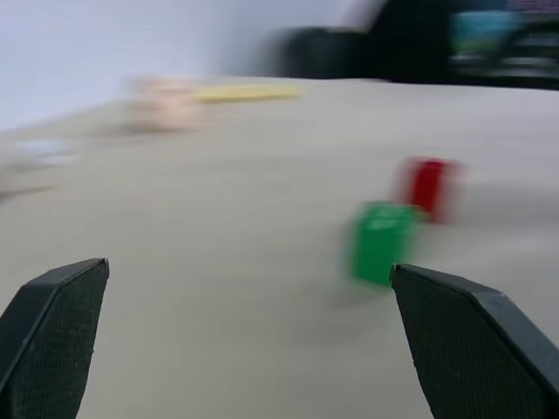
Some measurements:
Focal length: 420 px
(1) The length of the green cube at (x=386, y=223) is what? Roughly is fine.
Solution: 5 cm
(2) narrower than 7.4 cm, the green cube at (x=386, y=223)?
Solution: Yes
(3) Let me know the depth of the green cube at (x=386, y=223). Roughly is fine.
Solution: 24 cm
